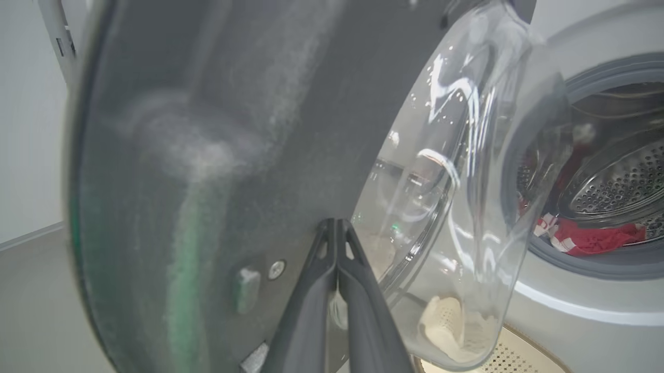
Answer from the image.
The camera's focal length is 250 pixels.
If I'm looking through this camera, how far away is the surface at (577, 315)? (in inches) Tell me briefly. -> 16.2 in from the camera.
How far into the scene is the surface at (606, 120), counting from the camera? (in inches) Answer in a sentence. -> That's 20.6 in.
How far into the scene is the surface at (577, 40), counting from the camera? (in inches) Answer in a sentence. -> It's 11.4 in away.
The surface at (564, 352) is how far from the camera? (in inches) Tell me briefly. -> Depth: 17.6 in.
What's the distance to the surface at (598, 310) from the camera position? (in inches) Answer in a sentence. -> The depth is 15.5 in.
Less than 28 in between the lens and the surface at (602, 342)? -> yes
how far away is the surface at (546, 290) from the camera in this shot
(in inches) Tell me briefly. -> About 16.8 in.
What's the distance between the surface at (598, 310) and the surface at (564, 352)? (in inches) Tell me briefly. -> Close to 4.5 in.
